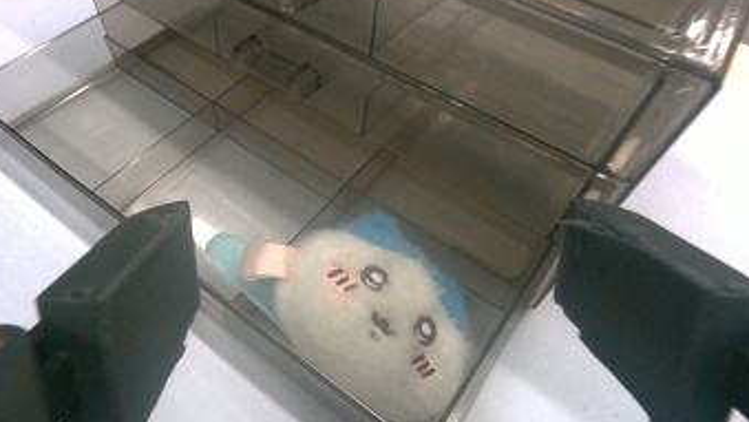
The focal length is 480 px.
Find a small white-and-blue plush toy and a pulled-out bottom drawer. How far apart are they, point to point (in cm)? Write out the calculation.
Small white-and-blue plush toy: at (381, 303), depth ≈ 13.6 cm
Pulled-out bottom drawer: at (153, 175), depth ≈ 20.4 cm
Offset in the image plane ≈ 10.1 cm
Depth offset = 20.4 − 13.6 = 6.8 cm
Total distance = √(offset in the image plane² + depth offset²) = √(10.1² + 6.8²) = 12.2 cm
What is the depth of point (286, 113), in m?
0.223
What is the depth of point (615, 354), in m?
0.085
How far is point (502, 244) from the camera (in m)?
0.189
